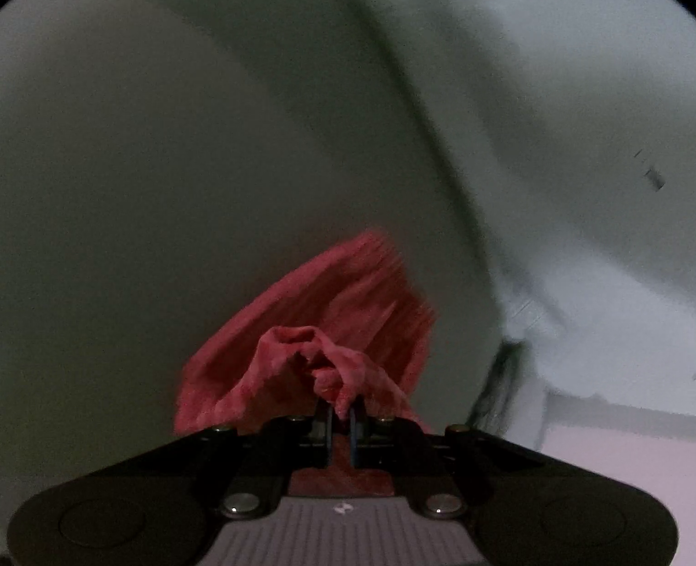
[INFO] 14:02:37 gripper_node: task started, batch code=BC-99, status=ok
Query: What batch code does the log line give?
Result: BC-99
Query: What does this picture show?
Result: A dark gripper is at a crumpled red cloth against a smooth grey-green surface, with paler surfaces off to the right.
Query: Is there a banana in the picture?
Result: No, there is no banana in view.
Query: How much is the distance from the surface at [112, 106] to the point at [160, 172], in inches?
Result: approximately 2.7 inches
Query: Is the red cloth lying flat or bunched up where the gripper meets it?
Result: It is bunched up and wrinkled.
